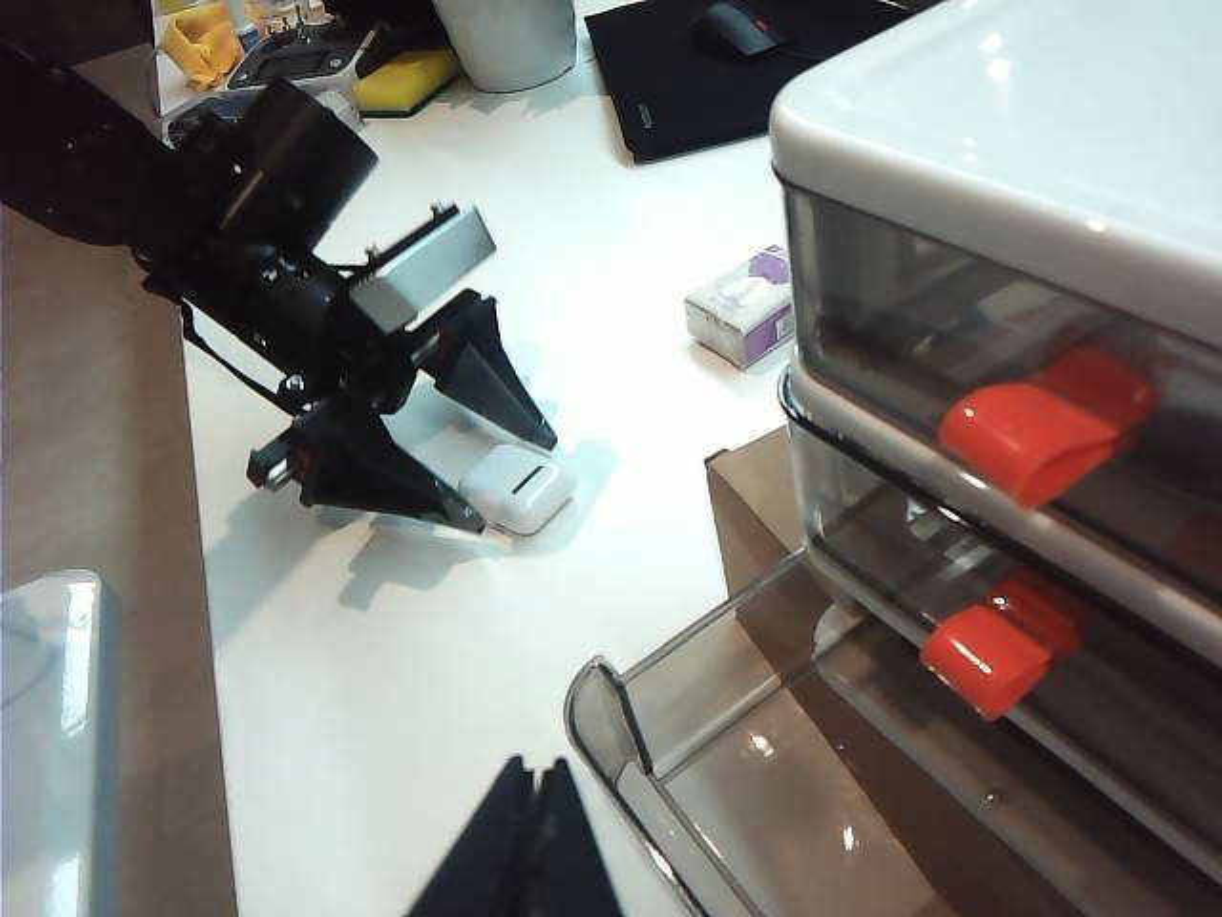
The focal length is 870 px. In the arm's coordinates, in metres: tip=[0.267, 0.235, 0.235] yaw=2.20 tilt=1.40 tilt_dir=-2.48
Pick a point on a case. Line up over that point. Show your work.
Case: at (520, 490)
Going straight down, the gripper lands: below the image
Error right in the image ≈ -0.077 m
Error up in the image ≈ 0.264 m
Image right, in the arm's axes = (cos(yaw), sin(yaw)) = (cos(2.20), sin(2.20)) = (-0.589, 0.808)
Image up, in the arm's axes = (-sin(yaw), cos(yaw)) = (-0.808, -0.589)
Move = error right * image right + error up * image up = -0.077 * (-0.589, 0.808) + 0.264 * (-0.808, -0.589) = (-0.168, -0.218) m
New position = tip + move = (0.267, 0.235) + (-0.168, -0.218) = (0.099, 0.017) m
Length of the move = sqrt((-0.168)^2 + (-0.218)^2) = 0.275 m
Lined up before the move (within 0.02 m)? 0.275 >= 0.02, so no
